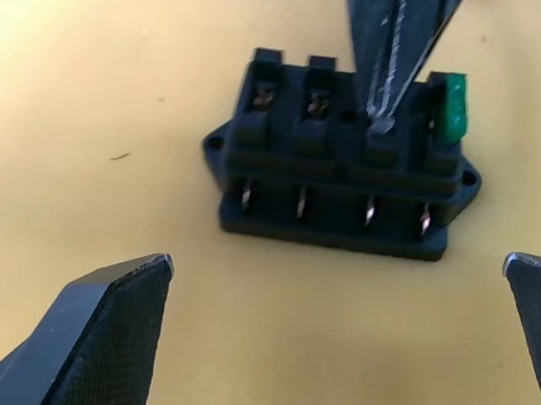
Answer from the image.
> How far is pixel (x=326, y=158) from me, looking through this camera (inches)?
Maybe 4.9 in.
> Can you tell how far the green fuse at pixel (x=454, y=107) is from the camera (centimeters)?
That's 11.6 cm.
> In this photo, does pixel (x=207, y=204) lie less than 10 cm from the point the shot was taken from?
No.
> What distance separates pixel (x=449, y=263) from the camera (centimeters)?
Looks like 13.5 cm.
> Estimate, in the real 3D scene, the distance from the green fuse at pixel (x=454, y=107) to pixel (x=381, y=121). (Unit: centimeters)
1.8 cm or so.
